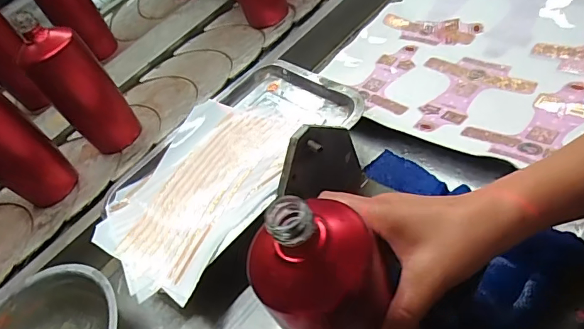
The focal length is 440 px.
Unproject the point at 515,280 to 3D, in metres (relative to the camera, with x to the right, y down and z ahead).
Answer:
(0.174, 0.090, 0.347)

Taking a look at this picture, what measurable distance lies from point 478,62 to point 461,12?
10.9 centimetres

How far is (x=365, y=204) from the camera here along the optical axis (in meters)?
0.31

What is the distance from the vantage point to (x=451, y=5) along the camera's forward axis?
651 mm

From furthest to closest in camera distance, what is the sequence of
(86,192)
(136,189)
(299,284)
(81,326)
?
1. (86,192)
2. (136,189)
3. (81,326)
4. (299,284)

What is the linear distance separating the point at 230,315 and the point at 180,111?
0.34 metres

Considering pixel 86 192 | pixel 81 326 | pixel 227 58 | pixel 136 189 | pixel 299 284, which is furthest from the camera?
pixel 227 58

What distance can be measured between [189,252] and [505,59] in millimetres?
444

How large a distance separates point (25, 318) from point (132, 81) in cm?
43.1

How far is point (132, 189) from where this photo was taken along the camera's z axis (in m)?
0.55

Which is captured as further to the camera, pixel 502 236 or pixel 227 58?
pixel 227 58

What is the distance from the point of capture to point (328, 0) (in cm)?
76.5

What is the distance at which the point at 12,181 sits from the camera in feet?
1.92

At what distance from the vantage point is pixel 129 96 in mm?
755

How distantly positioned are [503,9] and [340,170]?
34.6 cm

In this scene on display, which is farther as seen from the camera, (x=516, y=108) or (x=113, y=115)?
(x=113, y=115)

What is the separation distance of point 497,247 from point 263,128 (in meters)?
0.33

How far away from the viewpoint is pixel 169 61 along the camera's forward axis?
79.0 cm

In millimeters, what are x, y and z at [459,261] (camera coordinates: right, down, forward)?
(109, 63, 288)

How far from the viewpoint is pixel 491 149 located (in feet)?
1.48

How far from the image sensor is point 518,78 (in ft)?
1.73

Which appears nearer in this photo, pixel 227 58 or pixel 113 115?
pixel 113 115

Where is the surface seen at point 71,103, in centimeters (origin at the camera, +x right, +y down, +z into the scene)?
(-30.4, -8.4, 61.3)
